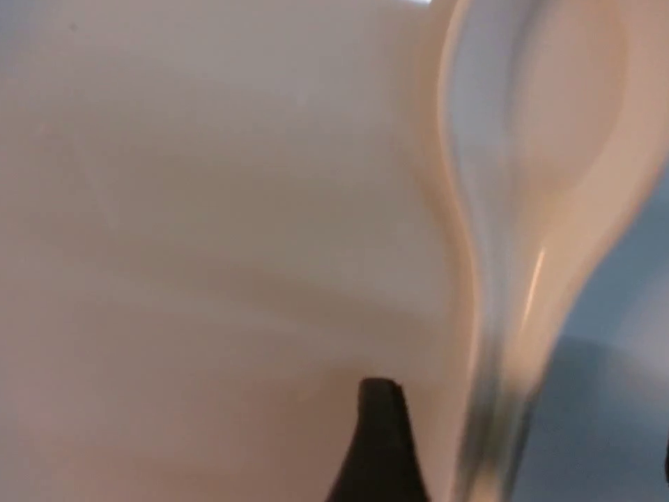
Q1. Camera-to-spot at 235,265 range?
(A) 13.9 cm (B) 6.6 cm (C) 9.5 cm
A1. A

Q2. What distance is the spot at 28,77 from the camera at?
(A) 13.1 cm (B) 39.3 cm (C) 27.3 cm (D) 18.9 cm
A2. A

Q3. What's the straight distance from the spot at 29,143 over to the spot at 472,214?
(A) 9.6 cm (B) 4.4 cm
A3. A

Q4. What's the camera's distance to the spot at 553,232?
(A) 13.7 cm (B) 7.1 cm
A4. A

Q5. 31 cm — is the spot at 29,143 closer than that to the camera?
(A) No (B) Yes
A5. B

